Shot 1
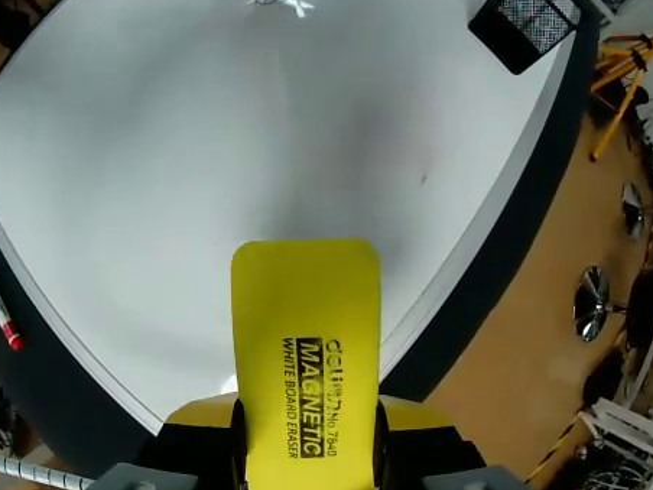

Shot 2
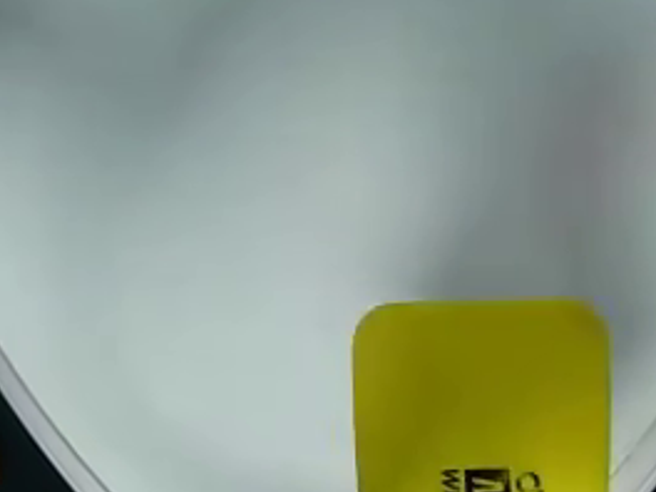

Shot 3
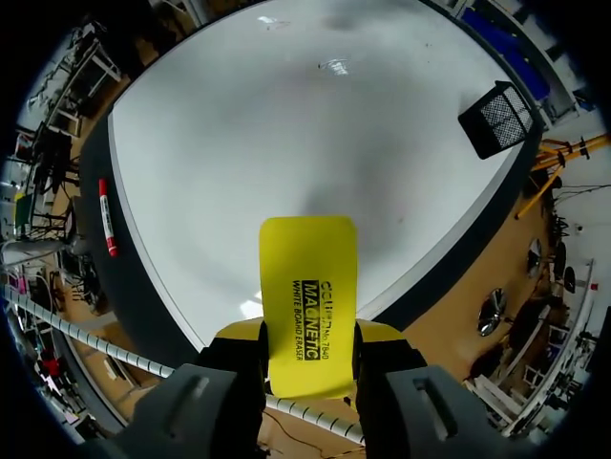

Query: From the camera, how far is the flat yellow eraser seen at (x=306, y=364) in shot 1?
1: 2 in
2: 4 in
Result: 2
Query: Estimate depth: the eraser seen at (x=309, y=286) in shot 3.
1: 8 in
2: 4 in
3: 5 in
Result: 2
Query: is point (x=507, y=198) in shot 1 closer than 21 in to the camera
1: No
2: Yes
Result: 2
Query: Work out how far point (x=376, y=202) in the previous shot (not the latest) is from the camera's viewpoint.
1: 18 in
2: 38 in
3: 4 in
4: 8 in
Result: 4
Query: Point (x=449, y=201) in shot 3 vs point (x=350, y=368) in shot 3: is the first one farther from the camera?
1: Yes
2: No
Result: 1
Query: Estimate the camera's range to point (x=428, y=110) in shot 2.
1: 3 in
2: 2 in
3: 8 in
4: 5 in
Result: 3
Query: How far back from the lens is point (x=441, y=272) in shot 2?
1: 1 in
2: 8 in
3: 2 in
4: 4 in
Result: 2
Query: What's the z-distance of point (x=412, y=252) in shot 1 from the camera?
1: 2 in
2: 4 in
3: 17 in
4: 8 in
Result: 4
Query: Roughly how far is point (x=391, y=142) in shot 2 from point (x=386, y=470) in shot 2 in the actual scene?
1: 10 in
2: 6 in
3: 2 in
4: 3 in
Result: 2
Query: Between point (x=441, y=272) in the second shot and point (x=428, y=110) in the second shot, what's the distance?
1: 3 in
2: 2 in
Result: 1
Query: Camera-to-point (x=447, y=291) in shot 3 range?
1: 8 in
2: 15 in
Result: 1
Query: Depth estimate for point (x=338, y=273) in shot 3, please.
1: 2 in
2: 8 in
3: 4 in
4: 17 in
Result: 3
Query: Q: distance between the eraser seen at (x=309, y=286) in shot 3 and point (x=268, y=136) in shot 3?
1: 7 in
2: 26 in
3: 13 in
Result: 1
